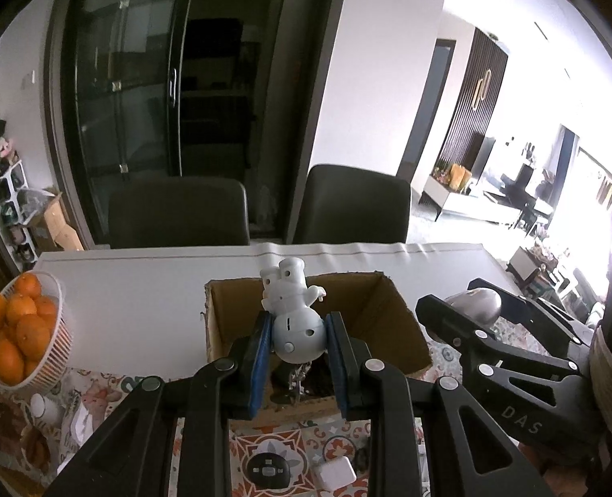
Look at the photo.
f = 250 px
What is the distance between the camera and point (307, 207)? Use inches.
~29 inches
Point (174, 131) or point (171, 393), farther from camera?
Point (174, 131)
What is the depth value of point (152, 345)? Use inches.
~13 inches
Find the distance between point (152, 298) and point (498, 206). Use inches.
~143 inches
